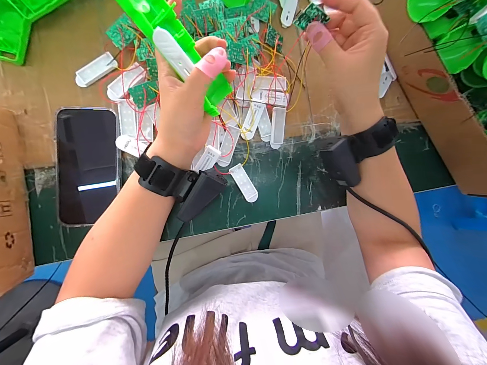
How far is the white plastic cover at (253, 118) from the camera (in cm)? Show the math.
Edges: (258, 102), (245, 140)
Physical size ~ 5.7 cm
Apparent size = sqrt((258 - 245)**2 + (140 - 102)**2) = 40 px
Focal length ~ 210 px
Depth = focal length * physical size / apparent size = 210 * 5.7 / 40 = 29.9 cm
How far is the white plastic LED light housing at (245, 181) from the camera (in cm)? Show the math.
Edges: (233, 166), (254, 201)
Physical size ~ 6.1 cm
Apparent size = sqrt((254 - 233)**2 + (201 - 166)**2) = 41 px
Depth = focal length * physical size / apparent size = 210 * 6.1 / 41 = 31.2 cm
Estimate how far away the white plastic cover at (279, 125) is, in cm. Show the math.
Edges: (279, 107), (276, 149)
Physical size ~ 6.2 cm
Apparent size = sqrt((279 - 276)**2 + (149 - 107)**2) = 42 px
Depth = focal length * physical size / apparent size = 210 * 6.2 / 42 = 31.0 cm
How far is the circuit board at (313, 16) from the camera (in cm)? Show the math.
Edges: (295, 26), (324, 9)
Physical size ~ 3.6 cm
Apparent size = sqrt((324 - 295)**2 + (26 - 9)**2) = 34 px
Depth = focal length * physical size / apparent size = 210 * 3.6 / 34 = 22.2 cm
